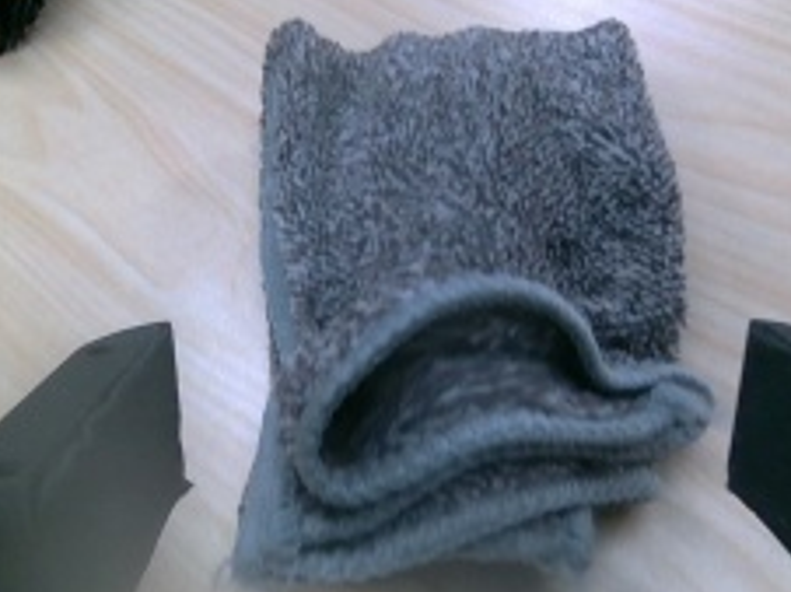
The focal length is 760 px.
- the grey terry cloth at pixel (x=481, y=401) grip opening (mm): 85
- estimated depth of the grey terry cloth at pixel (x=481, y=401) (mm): 114
